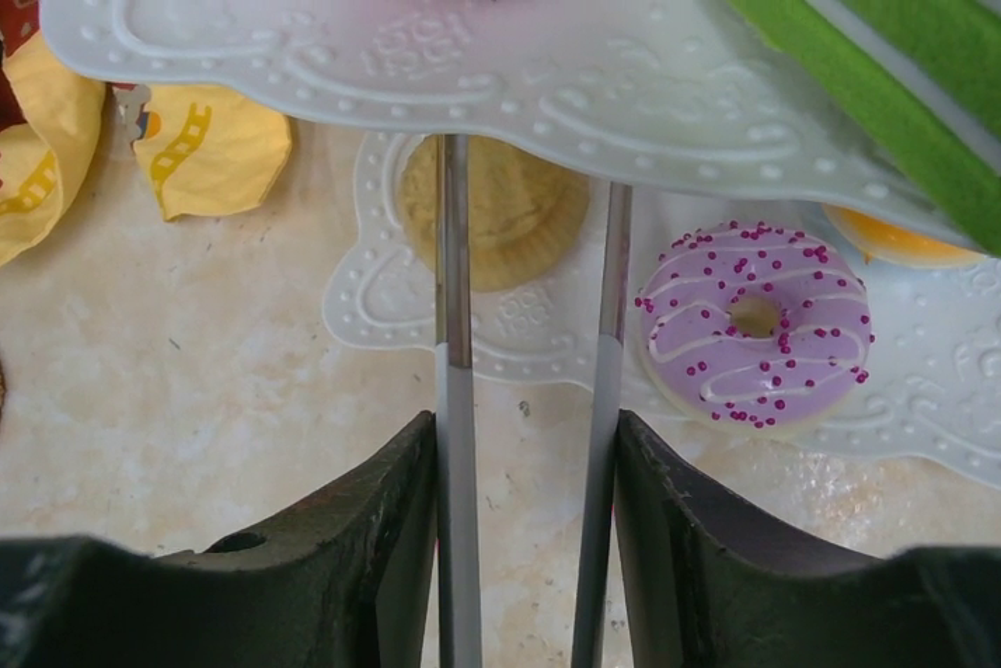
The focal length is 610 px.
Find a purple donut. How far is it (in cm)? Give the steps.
Position in the image: (750, 302)
Endpoints: (644, 340), (868, 312)
Apparent size = sqrt((868 - 644)^2 + (340 - 312)^2) = 226 px
True size: about 6.3 cm
Depth = focal length * true size / apparent size = 610 * 6.3 / 226 = 17.0 cm
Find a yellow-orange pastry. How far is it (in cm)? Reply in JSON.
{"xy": [527, 195], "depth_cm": 19.3}
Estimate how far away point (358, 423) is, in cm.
23.8
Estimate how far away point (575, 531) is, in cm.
21.8
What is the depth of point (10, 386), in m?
0.272
